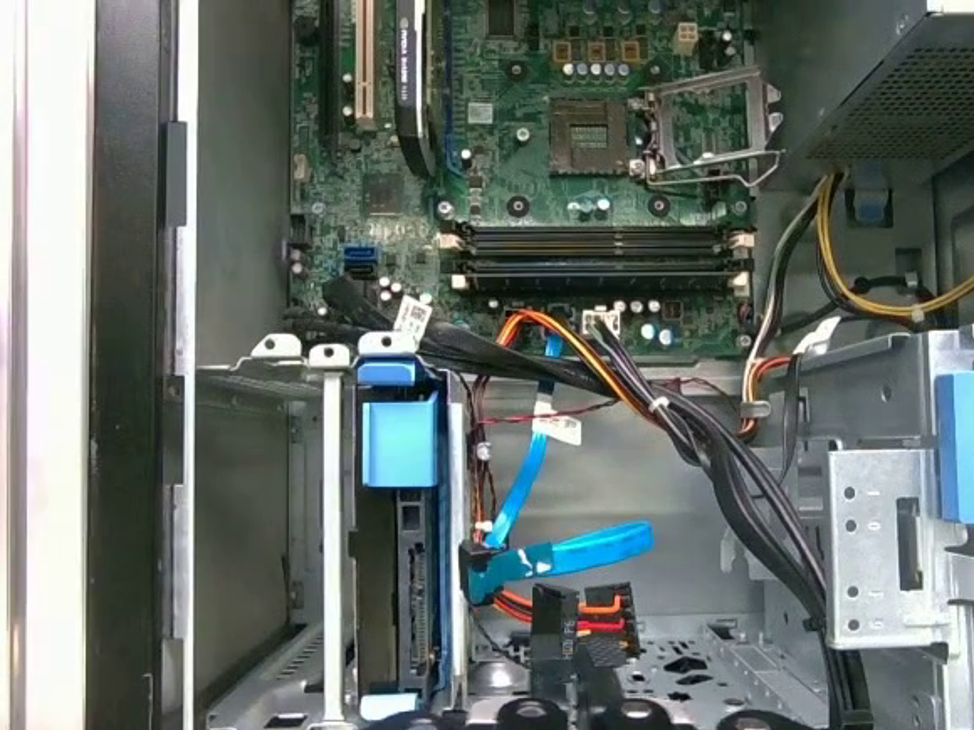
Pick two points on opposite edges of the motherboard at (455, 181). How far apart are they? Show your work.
True size ≈ 23.9 cm
Edge pixels: (293, 181), (753, 181)
Size in pixels = 753 − 293 = 460 px
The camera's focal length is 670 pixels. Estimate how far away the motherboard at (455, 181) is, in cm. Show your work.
Distance = focal length × true size ÷ size in pixels = 670 × 23.9 ÷ 460 = 34.8 cm
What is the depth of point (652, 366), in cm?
36.0
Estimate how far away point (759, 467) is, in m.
0.273
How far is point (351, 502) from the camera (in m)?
0.212
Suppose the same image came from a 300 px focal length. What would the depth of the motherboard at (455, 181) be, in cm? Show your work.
Distance = focal length × true size ÷ size in pixels = 300 × 23.9 ÷ 460 = 15.6 cm
